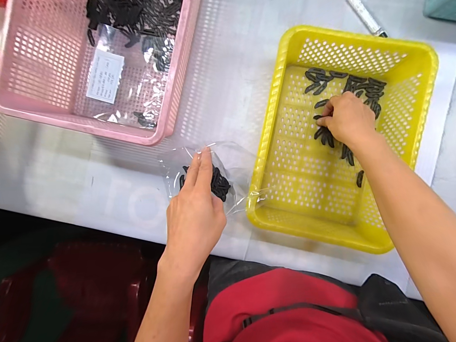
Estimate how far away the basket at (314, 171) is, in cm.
38.7
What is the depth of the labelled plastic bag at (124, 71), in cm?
45.9
